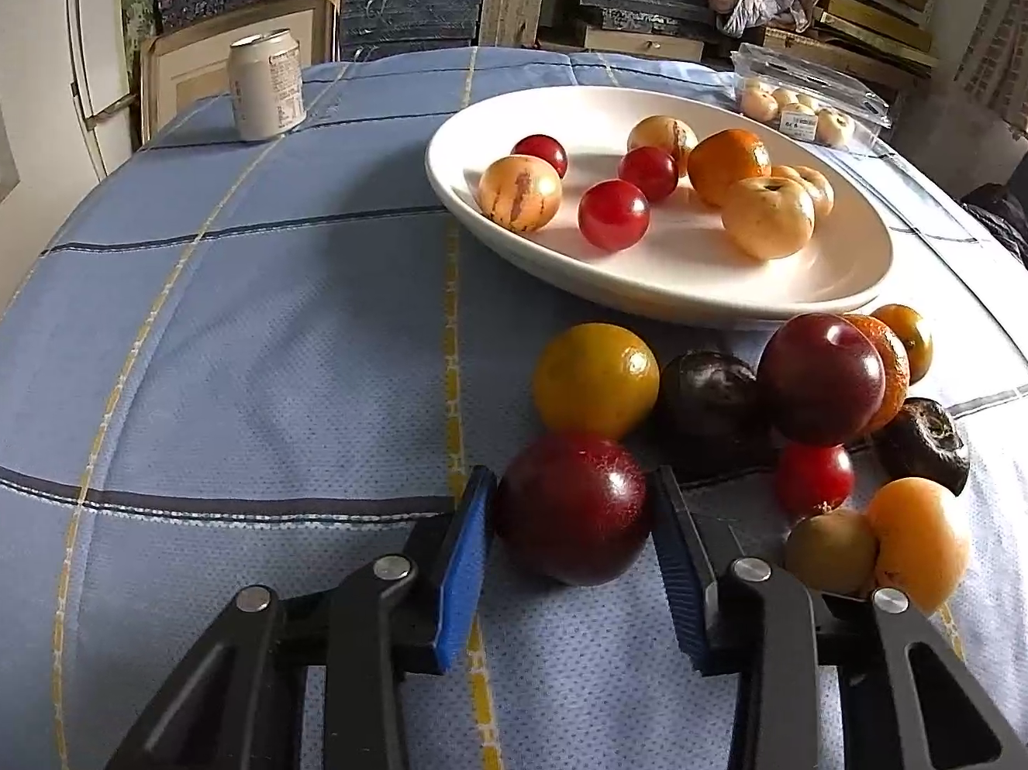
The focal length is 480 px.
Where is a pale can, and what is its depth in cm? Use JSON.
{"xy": [263, 63], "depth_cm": 25.4}
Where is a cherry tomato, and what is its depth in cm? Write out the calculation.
Pixel: (612, 209)
Opposite edges: (598, 184), (629, 246)
Apparent size = √((629 − 598)² + (246 − 184)²) = 69 px
Physical size ≈ 3.0 cm
Depth = focal length × physical size ÷ apparent size = 480 × 3.0 ÷ 69 = 20.9 cm
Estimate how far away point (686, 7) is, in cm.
105.2
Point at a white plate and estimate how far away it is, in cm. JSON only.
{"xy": [685, 273], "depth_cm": 20.7}
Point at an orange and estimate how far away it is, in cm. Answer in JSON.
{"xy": [728, 157], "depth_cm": 22.4}
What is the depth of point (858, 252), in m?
0.222
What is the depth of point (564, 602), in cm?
11.7
